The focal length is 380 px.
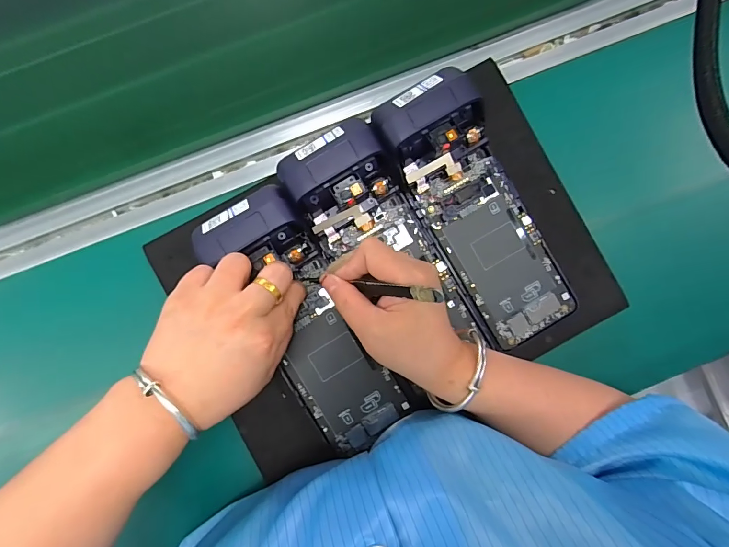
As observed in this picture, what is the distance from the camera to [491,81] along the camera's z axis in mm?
340

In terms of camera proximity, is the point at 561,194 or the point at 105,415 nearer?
the point at 105,415

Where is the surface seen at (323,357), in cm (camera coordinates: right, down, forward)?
(-3.5, 7.0, 31.8)

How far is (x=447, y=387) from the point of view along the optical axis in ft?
0.865

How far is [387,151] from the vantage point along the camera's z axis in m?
0.290

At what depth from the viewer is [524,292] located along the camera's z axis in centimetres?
32.2

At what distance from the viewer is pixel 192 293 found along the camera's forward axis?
0.243 metres

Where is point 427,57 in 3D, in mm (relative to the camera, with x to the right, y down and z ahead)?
(58, -200, 353)

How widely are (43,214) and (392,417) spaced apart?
35.8cm

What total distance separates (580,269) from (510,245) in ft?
0.217

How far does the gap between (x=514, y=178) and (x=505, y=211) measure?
3.1cm

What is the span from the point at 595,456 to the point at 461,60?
1.091 ft

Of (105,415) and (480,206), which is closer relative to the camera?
(105,415)

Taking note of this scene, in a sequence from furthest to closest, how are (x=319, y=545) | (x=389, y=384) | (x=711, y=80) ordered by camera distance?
(x=389, y=384) > (x=319, y=545) > (x=711, y=80)

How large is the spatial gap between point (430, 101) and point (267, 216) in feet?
0.487

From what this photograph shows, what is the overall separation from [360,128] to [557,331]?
0.237m

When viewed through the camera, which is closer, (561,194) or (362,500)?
(362,500)

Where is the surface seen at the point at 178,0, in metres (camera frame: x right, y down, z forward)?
(-0.171, -0.252, 0.350)

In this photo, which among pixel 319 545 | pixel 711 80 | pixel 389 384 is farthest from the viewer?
pixel 389 384

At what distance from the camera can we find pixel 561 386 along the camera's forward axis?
274 mm

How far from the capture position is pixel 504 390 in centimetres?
26.5

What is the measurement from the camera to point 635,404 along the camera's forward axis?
262 millimetres

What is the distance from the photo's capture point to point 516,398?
10.34 inches
